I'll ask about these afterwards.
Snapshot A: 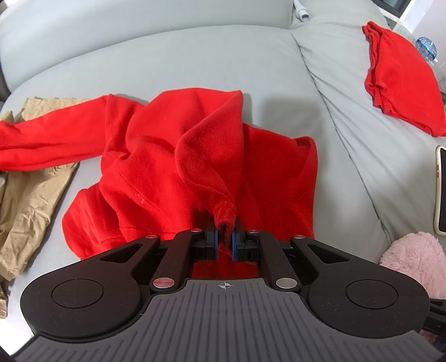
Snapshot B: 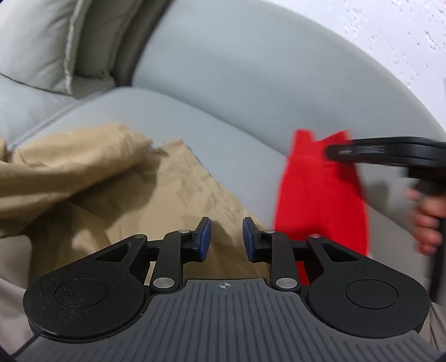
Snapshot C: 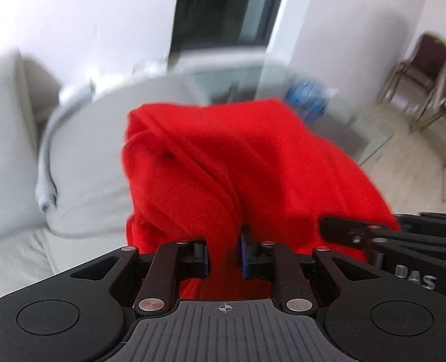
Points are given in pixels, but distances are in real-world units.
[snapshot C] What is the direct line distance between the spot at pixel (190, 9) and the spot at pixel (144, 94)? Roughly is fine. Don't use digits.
thirty-seven centimetres
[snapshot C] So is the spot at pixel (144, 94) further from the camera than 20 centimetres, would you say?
yes
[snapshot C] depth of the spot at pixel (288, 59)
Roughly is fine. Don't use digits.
eighty-nine centimetres
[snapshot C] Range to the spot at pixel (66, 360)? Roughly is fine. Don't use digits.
four centimetres
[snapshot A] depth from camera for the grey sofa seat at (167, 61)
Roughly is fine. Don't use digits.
thirty-six centimetres
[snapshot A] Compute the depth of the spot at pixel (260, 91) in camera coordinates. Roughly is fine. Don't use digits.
thirty-five centimetres
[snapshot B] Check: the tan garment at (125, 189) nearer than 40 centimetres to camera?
yes
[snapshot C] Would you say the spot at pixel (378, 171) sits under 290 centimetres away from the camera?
yes
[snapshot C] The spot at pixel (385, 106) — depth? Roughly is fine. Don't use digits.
two hundred twenty-two centimetres
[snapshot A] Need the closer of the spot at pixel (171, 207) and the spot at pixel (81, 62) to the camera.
the spot at pixel (171, 207)
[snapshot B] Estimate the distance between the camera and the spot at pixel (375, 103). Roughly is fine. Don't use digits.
thirty centimetres
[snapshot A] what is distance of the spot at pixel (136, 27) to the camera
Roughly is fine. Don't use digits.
thirty-six centimetres
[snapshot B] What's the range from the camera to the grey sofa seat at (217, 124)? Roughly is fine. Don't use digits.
thirty-four centimetres
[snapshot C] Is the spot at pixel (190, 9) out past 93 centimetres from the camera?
no
